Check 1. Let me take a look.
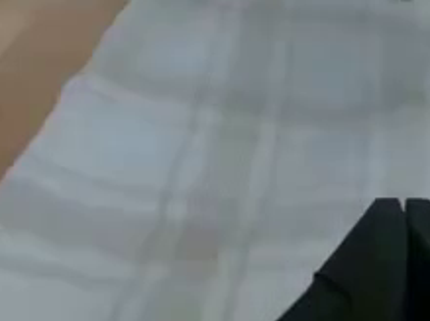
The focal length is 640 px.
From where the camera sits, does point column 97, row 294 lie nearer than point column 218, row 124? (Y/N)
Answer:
Y
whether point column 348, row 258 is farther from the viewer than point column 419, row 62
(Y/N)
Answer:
N
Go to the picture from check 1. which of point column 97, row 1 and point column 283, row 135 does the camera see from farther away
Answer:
Point column 97, row 1
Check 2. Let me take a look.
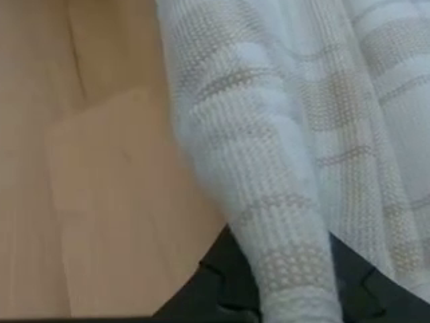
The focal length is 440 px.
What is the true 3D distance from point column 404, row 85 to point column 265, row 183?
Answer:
8.2 centimeters
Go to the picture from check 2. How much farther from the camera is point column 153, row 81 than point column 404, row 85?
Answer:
4.1 centimeters
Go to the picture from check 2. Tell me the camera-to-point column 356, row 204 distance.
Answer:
12.6 centimeters
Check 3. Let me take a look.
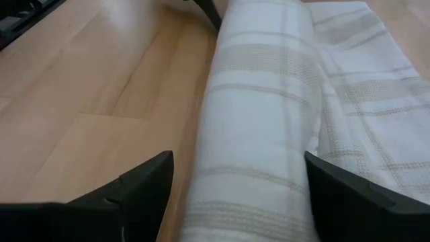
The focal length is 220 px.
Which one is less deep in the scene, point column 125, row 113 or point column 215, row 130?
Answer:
Point column 215, row 130
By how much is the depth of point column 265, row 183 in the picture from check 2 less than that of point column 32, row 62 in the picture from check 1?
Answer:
21.2 centimeters
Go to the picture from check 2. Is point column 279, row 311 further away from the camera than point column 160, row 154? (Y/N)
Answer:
N
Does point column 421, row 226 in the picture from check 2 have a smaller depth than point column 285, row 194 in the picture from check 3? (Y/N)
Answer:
N
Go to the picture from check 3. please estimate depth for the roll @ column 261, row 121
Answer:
10.6 centimeters
